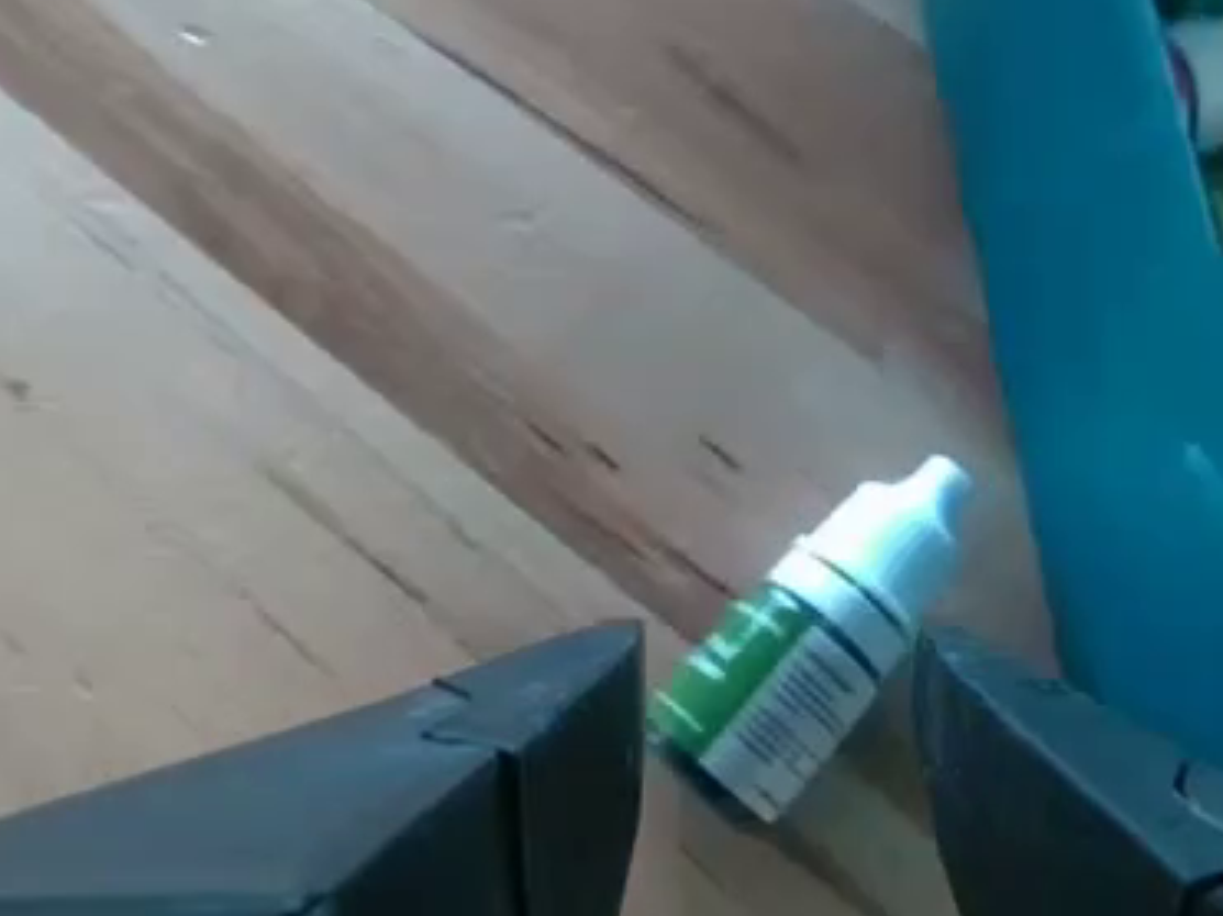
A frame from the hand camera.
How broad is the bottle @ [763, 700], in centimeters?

around 1.7 cm

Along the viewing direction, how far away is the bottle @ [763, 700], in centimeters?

around 11.7 cm

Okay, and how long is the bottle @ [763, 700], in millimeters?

around 48 mm

